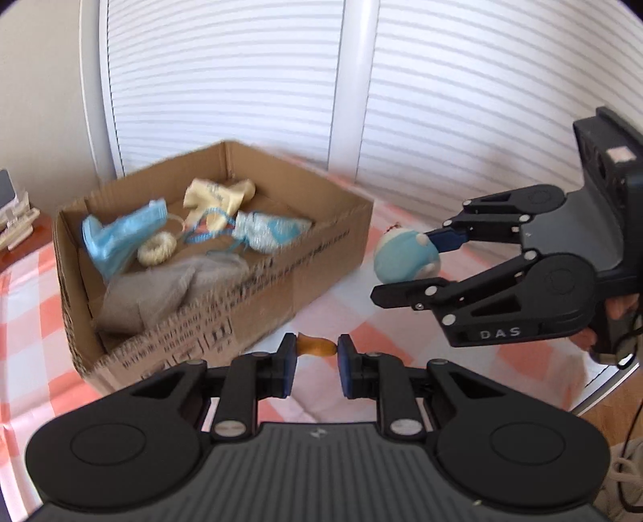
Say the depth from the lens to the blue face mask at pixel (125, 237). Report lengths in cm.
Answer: 22.8
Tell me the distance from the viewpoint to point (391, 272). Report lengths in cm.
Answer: 19.1
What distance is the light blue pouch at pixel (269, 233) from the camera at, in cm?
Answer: 27.5
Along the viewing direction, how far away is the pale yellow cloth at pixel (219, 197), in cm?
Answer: 30.7
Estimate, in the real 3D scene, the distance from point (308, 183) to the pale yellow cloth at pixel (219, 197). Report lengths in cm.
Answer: 9.8
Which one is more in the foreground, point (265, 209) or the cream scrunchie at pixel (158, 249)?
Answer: cream scrunchie at pixel (158, 249)
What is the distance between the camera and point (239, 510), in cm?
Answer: 3.6
